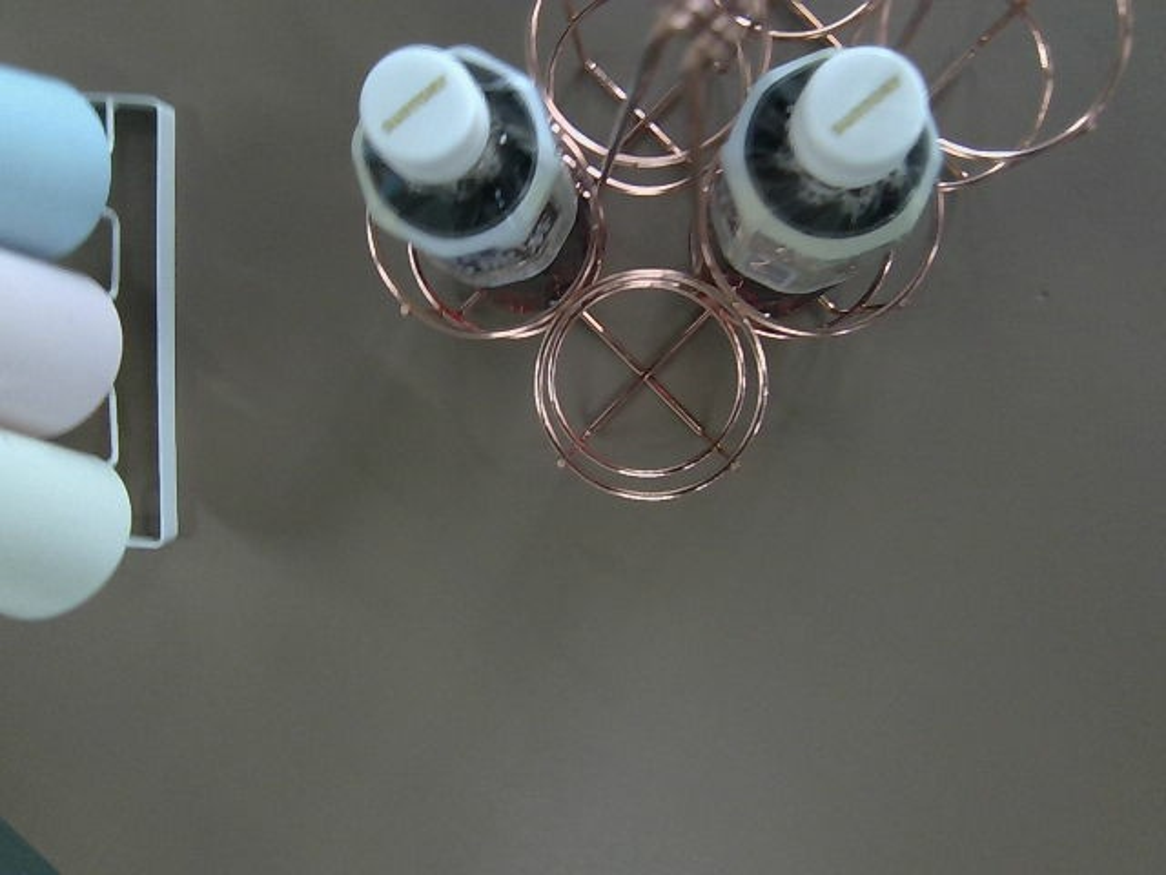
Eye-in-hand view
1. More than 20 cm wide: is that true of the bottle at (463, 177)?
No
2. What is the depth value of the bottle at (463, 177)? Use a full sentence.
Looking through the camera, the bottle at (463, 177) is about 26.3 cm away.
